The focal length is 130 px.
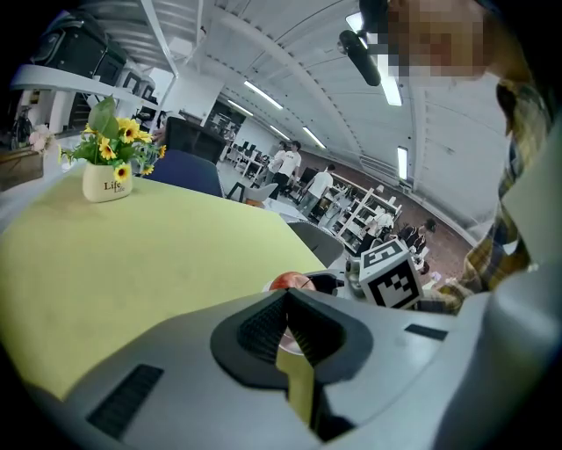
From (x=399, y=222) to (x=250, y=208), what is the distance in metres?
4.270

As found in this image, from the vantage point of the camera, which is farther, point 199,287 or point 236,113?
point 236,113

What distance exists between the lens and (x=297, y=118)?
3.777m

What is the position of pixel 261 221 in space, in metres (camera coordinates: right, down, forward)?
(-0.083, -0.010, 0.504)

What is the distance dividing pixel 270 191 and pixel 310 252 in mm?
1126

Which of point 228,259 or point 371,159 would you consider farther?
point 371,159

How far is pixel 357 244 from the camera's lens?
359.0cm

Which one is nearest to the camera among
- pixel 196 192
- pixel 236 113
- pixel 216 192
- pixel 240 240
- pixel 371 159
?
pixel 240 240

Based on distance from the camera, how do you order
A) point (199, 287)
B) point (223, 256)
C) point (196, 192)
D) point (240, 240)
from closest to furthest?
point (199, 287) → point (223, 256) → point (240, 240) → point (196, 192)

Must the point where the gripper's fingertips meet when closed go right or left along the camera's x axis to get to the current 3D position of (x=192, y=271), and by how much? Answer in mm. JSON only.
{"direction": "left", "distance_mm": 156}

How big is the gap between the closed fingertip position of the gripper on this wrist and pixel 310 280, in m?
0.114

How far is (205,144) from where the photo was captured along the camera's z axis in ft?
2.693

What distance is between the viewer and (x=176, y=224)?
24.4 centimetres

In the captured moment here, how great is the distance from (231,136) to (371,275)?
5.983 metres

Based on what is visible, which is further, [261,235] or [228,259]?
[261,235]

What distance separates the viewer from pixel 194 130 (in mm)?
714

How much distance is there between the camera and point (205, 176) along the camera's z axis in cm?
62.6

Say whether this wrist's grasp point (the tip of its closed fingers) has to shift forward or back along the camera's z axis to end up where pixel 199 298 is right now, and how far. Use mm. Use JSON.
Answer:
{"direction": "forward", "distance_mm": 49}

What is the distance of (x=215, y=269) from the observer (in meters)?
0.218

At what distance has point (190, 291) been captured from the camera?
15.8 cm

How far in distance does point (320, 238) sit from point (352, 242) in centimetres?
361.5

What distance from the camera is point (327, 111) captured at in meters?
2.367

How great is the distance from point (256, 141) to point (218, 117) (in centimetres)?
210.3

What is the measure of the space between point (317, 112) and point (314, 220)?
3.262m

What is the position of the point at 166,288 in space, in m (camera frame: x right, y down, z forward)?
(-0.162, 0.091, 0.138)

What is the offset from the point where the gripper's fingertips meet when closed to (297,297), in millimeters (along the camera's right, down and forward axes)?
(3, 1, -20)

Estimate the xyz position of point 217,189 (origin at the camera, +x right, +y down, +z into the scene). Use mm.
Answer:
(-361, -189, 675)
